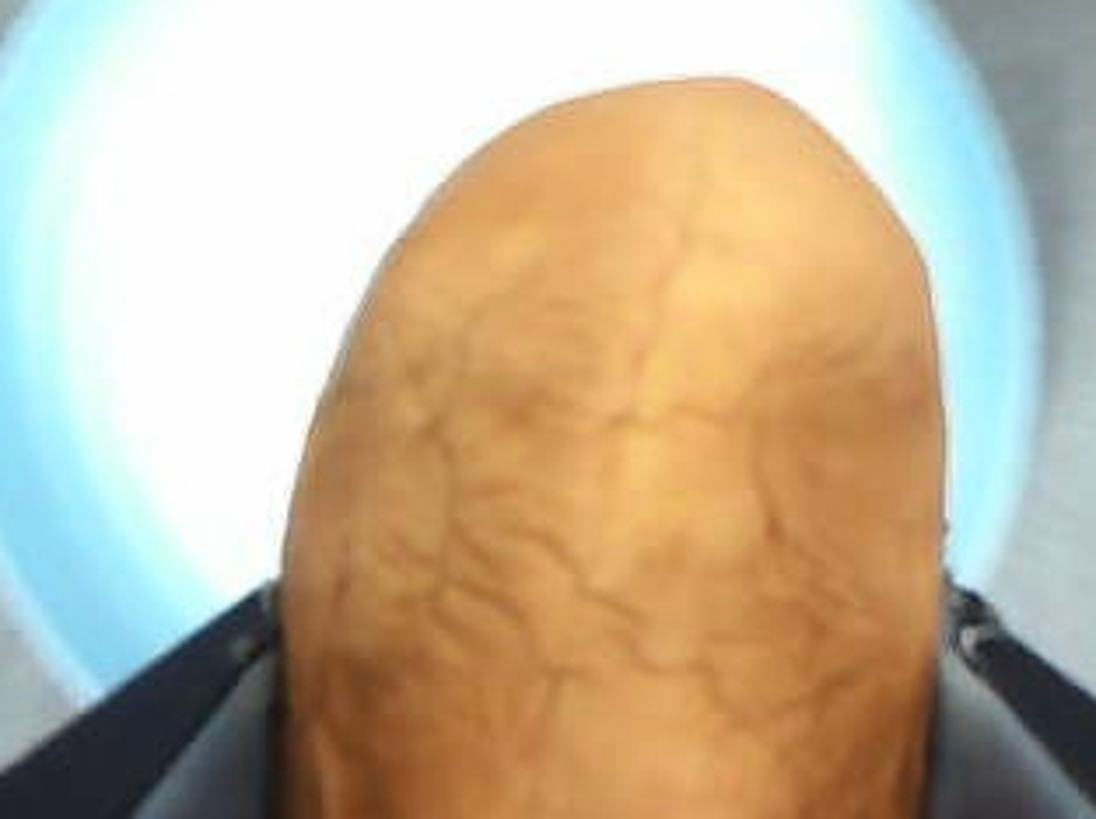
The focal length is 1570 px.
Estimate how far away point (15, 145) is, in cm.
28.9
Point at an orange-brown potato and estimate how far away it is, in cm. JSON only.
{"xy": [611, 586], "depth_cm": 9.9}
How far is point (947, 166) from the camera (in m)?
0.29
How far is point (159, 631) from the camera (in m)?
0.30
